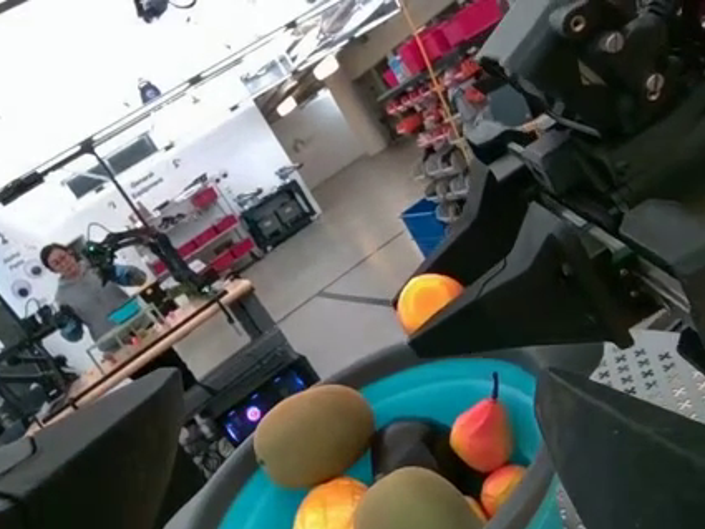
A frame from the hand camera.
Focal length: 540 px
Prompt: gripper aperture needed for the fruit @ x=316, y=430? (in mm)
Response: About 48mm

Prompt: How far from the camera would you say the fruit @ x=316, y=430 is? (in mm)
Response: About 294mm

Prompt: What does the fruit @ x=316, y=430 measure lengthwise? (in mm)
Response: About 69mm

